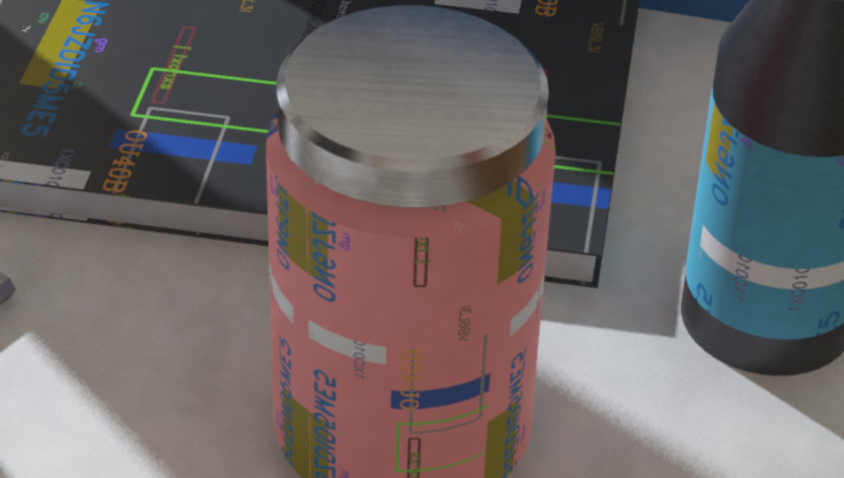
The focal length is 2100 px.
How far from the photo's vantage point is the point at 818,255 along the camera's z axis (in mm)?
586

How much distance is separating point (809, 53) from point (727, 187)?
0.051 metres

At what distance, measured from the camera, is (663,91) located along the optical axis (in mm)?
720

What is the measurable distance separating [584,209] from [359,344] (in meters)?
0.145

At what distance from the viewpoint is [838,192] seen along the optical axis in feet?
1.875

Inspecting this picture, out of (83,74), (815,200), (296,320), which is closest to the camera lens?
(296,320)

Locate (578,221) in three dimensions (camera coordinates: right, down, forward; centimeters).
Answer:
(4.8, -0.5, 64.5)

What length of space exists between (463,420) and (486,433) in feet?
0.037

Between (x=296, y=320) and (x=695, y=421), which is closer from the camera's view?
(x=296, y=320)

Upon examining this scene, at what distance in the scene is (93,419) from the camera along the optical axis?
59.5cm

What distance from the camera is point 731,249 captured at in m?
0.594

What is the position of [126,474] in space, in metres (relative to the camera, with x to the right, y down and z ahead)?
(-0.081, 0.065, 0.580)

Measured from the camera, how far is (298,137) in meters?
0.502

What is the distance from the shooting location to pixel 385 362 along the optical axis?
1.732 feet

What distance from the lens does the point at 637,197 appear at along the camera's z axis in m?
0.676

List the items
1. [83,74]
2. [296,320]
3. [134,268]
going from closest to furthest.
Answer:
[296,320], [134,268], [83,74]

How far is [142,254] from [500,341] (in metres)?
0.158

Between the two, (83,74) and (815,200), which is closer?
(815,200)

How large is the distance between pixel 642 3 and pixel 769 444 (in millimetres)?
216

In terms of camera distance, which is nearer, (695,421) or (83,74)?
(695,421)

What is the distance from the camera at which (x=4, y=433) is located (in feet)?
1.937

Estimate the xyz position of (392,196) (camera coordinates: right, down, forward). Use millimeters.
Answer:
(-7, -10, 496)

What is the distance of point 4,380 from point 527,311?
0.536 ft
